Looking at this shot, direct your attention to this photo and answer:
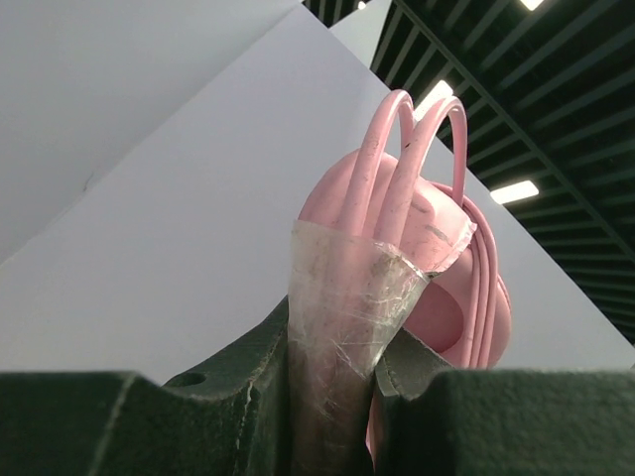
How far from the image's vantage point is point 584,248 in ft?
9.106

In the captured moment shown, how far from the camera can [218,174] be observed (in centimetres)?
83.5

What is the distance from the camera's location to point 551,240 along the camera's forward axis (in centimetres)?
304.0

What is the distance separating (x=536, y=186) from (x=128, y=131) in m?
2.631

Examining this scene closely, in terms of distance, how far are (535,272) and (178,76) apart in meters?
0.755

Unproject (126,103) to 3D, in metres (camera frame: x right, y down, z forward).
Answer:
(-0.304, -0.215, 0.717)

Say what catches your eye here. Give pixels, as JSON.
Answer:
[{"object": "pink band", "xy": [348, 288]}]

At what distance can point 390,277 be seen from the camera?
0.285 feet

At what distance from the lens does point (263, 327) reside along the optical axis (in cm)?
10.7

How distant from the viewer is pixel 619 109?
1.851m

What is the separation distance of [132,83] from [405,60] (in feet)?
8.525

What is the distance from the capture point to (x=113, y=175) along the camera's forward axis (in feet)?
2.739

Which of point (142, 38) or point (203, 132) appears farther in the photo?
point (203, 132)

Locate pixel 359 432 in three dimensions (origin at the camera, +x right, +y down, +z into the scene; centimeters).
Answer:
(0.9, 4.3, 9.4)

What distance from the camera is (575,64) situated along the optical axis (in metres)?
1.848

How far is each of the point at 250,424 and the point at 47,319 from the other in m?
0.903

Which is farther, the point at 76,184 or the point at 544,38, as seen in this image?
the point at 544,38

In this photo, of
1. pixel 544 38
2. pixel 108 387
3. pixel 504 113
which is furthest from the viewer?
pixel 504 113
